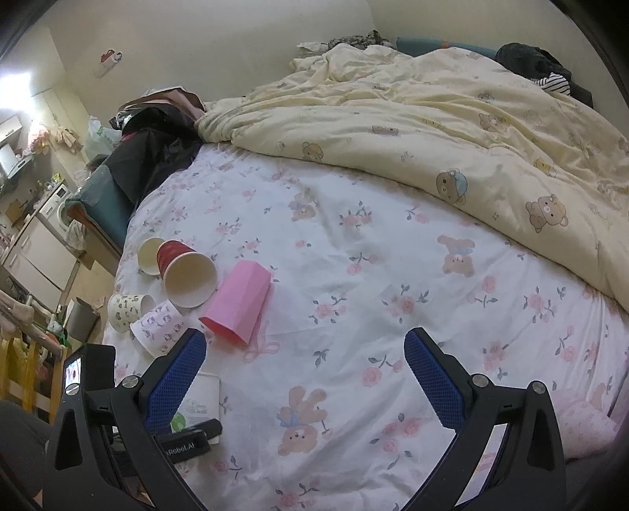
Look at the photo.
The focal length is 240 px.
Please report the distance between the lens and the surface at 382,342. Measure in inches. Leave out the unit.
9.5

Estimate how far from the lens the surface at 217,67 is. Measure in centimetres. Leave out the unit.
108.8

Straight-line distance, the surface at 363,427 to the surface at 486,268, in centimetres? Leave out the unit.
23.0

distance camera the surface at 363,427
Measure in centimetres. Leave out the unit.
18.8

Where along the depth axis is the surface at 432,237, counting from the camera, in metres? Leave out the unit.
0.291

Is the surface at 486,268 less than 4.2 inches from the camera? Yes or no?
No.

